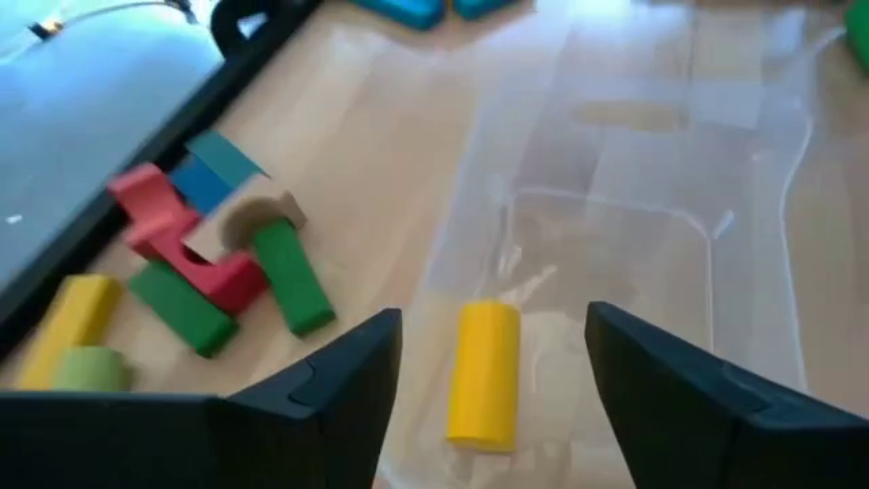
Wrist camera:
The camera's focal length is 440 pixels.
From the image, the width of the yellow block is estimated at twenty-nine millimetres.
The longest visible dimension of the yellow block is sixty-four millimetres.
The camera is separated from the yellow block by one hundred ninety millimetres.
